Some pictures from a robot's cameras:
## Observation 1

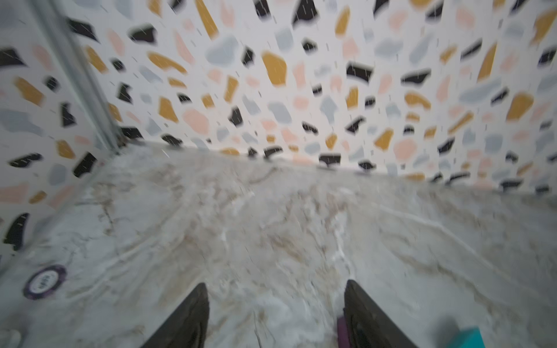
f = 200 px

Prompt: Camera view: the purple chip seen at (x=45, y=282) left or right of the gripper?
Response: left

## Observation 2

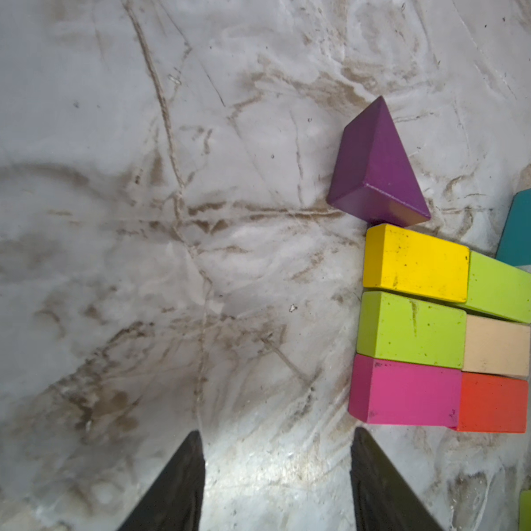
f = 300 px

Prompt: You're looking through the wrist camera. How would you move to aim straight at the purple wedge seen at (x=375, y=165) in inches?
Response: 1.6 right, then 2.7 up

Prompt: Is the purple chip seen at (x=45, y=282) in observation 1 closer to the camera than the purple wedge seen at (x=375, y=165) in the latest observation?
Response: Nope

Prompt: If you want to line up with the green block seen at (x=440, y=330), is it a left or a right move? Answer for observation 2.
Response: right

